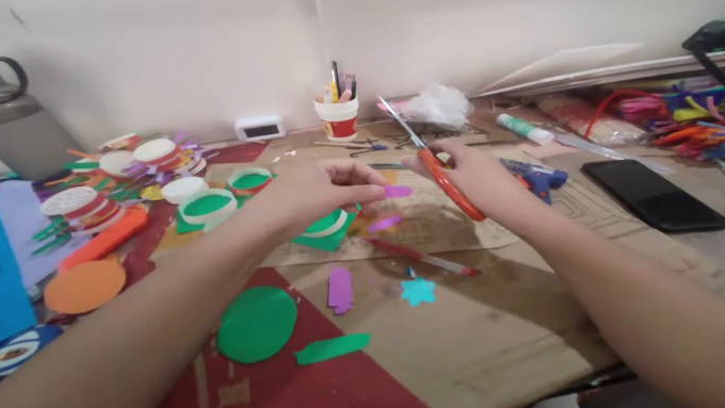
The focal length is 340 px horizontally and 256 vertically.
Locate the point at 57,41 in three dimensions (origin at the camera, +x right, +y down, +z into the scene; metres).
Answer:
(-0.418, -0.295, 0.449)

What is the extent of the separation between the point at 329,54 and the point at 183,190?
33.5cm

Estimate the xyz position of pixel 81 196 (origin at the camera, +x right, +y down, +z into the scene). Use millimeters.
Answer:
(-332, -15, 427)

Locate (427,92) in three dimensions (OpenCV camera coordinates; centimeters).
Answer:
(10.8, -24.3, 52.2)

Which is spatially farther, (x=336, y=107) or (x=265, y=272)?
(x=336, y=107)

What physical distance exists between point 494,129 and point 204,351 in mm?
563

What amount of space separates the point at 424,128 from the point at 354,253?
32.5 centimetres

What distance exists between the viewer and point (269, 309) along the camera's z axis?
33.4 cm

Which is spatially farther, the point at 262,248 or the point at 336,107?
the point at 336,107

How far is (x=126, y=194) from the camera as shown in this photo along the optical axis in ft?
1.66

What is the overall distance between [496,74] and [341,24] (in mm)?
331

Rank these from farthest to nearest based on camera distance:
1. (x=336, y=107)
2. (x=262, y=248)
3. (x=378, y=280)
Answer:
(x=336, y=107), (x=378, y=280), (x=262, y=248)

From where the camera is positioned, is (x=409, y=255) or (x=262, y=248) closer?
(x=262, y=248)

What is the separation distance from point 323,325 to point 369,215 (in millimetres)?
164

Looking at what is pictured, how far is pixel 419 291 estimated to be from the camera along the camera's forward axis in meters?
0.33

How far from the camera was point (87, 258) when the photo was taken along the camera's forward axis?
1.333 ft

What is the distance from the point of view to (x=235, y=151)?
23.67 inches

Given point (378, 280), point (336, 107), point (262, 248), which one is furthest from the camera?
point (336, 107)

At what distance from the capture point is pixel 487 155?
0.31 metres

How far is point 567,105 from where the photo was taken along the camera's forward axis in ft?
1.97

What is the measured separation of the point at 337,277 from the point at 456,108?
396 mm

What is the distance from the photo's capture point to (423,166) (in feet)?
1.04

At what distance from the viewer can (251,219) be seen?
25.1cm
